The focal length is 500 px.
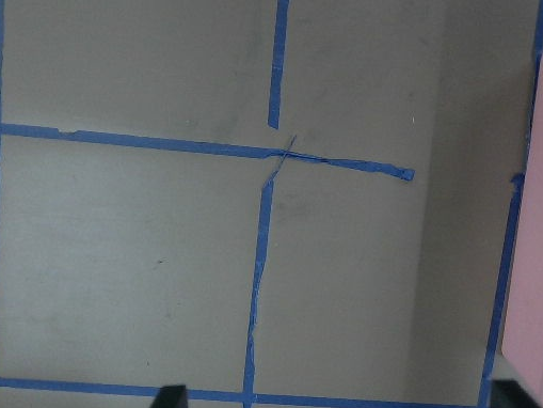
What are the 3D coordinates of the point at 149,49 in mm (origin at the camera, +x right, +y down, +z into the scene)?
(-106, -135, 443)

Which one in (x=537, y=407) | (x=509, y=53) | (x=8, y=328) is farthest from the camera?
(x=8, y=328)

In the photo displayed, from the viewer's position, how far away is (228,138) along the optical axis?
0.452m

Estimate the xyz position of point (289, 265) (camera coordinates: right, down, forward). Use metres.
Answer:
(0.017, 0.058, 0.467)

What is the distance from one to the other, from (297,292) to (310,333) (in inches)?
1.73

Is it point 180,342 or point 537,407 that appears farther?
point 180,342

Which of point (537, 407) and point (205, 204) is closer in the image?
point (537, 407)

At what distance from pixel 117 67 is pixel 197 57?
7.0 centimetres

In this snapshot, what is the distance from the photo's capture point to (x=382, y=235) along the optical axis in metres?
0.464

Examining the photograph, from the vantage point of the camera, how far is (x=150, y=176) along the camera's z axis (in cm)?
45.7

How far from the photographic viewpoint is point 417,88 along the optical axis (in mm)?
446

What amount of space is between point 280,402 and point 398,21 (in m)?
0.375

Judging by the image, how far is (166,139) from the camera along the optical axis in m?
0.452

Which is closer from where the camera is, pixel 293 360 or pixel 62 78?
pixel 62 78

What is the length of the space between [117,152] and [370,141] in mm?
229

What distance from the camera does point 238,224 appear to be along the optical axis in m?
0.462

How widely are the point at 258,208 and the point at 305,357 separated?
0.153 meters

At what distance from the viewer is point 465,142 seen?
1.485ft

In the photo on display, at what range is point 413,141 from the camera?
452 mm

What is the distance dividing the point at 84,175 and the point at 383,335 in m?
0.318

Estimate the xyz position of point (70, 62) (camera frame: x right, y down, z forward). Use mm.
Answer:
(-174, -123, 444)

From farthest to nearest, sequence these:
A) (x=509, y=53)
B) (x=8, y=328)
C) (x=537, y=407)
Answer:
(x=8, y=328) → (x=509, y=53) → (x=537, y=407)

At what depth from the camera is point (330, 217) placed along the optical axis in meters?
0.461
